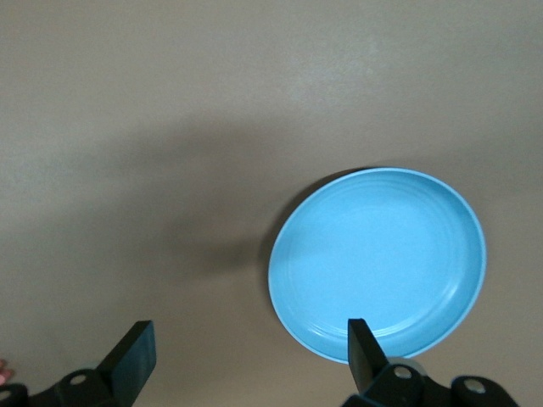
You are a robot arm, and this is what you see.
In the plane normal to the approach direction, the tool must move to align with the blue plate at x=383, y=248 by 12 cm right and 0 cm up.
Only counting the approach direction, the blue plate is forward of the fingertip plane by 15 cm.
